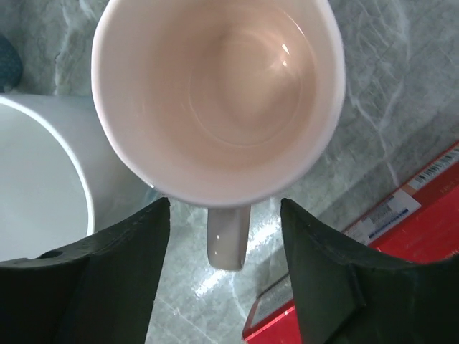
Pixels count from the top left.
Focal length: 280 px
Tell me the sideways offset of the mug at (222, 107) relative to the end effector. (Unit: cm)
0.2 cm to the left
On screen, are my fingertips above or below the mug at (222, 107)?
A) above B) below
B
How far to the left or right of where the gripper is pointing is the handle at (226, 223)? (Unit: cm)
0.2 cm to the right
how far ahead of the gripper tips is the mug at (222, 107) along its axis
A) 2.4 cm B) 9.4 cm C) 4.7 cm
C
